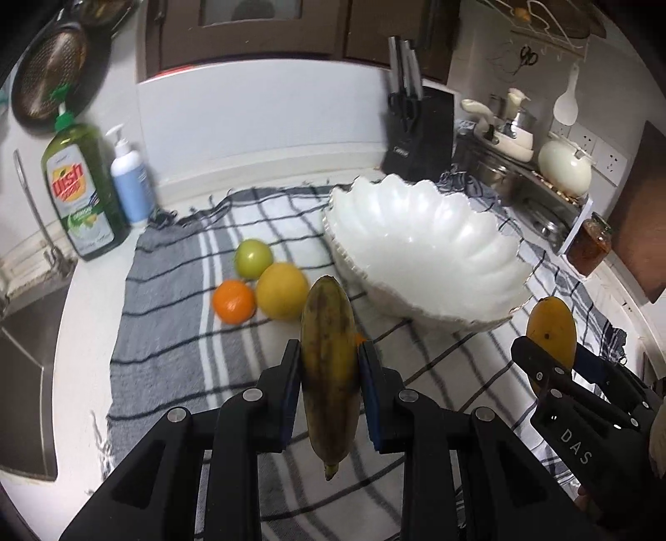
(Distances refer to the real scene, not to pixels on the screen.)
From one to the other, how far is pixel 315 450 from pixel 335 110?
553mm

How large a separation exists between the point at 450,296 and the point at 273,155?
1.344ft

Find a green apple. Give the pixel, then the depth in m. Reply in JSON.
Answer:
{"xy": [253, 258], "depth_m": 0.271}

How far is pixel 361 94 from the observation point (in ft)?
1.422

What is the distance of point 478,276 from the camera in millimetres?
327

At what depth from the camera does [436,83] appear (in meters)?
0.496

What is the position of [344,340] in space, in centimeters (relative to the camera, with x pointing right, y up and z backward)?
(0.6, -2.4, -10.5)

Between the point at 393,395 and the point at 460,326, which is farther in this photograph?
the point at 460,326

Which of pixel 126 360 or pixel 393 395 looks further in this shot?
pixel 126 360

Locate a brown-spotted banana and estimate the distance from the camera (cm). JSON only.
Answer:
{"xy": [329, 362], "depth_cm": 9.9}

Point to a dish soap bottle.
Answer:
[79,196]

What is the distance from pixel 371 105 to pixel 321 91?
0.408 ft

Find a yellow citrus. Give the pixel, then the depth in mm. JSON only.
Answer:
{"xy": [282, 290], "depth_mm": 234}

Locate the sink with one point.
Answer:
(25, 375)

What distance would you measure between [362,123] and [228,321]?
1.635ft

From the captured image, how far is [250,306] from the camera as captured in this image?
0.808ft

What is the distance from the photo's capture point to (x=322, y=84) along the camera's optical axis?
1.275 ft

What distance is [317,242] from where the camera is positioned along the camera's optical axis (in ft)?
1.167

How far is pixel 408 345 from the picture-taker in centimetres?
25.5

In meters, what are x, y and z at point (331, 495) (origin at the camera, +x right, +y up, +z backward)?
(0.001, -0.169, -0.152)

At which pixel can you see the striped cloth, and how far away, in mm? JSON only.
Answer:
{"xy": [175, 333], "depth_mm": 236}

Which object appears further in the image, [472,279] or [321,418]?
[472,279]

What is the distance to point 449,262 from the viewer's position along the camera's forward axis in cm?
35.1
